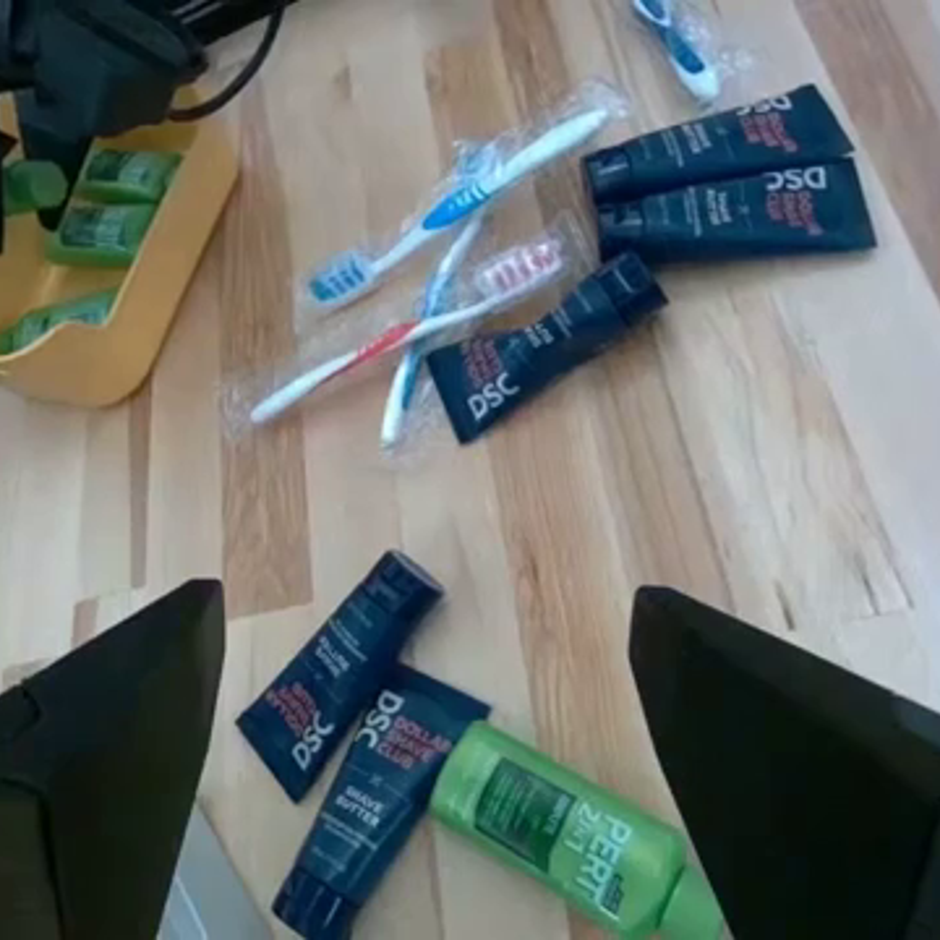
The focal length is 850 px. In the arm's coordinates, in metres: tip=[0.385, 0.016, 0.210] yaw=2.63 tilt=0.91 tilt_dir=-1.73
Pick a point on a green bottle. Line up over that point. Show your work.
Green bottle: at (541, 818)
Going straight down, the gripper lands at: (644, 796)
Gap right in the picture: about -0.031 m
Gap up in the picture: about -0.008 m
Picture right, in the arm's axes = (cos(yaw), sin(yaw)) = (cos(2.63), sin(2.63)) = (-0.872, 0.490)
Picture up, in the arm's axes = (-sin(yaw), cos(yaw)) = (-0.490, -0.872)
Move = gap right * picture right + gap up * picture up = -0.031 * (-0.872, 0.490) + (-0.008) * (-0.490, -0.872) = (0.031, -0.008) m
Goal = tip + move = (0.385, 0.016) + (0.031, -0.008) = (0.416, 0.008) m
Length of the move = sqrt(0.031^2 + (-0.008)^2) = 0.032 m
Lined up before the move (within 0.02 m)? 0.032 >= 0.02, so no
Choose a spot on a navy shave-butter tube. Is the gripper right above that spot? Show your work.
Navy shave-butter tube: at (298, 719)
Going straight down, the gripper lands at: (644, 796)
Gap right in the picture: about -0.127 m
Gap up in the picture: about 0.033 m
Picture right, in the arm's axes = (cos(yaw), sin(yaw)) = (cos(2.63), sin(2.63)) = (-0.872, 0.490)
Picture up, in the arm's axes = (-sin(yaw), cos(yaw)) = (-0.490, -0.872)
Move = gap right * picture right + gap up * picture up = -0.127 * (-0.872, 0.490) + 0.033 * (-0.490, -0.872) = (0.095, -0.091) m
Goal = tip + move = (0.385, 0.016) + (0.095, -0.091) = (0.480, -0.075) m
Length of the move = sqrt(0.095^2 + (-0.091)^2) = 0.132 m
Lined up (within 0.02 m)? 0.132 >= 0.02, so no
